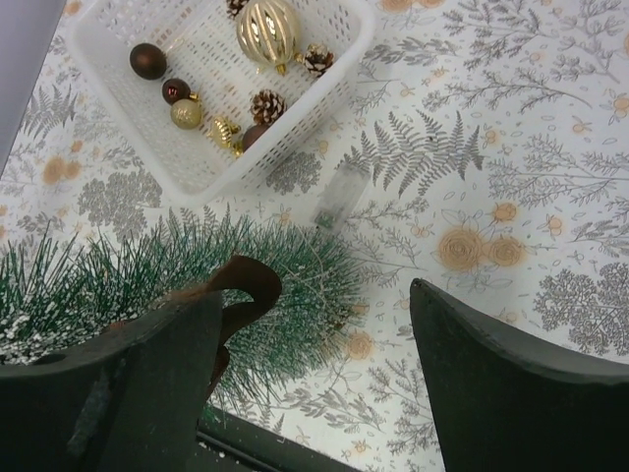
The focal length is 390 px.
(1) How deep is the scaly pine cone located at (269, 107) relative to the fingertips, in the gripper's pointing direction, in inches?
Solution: Something like 12.4 in.
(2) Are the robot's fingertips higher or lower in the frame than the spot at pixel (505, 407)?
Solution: In the frame, the robot's fingertips appear higher than the spot at pixel (505, 407).
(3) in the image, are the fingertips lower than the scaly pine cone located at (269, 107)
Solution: Yes.
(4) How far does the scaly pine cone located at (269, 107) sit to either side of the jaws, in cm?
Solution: Approximately 5.2 cm to the left.
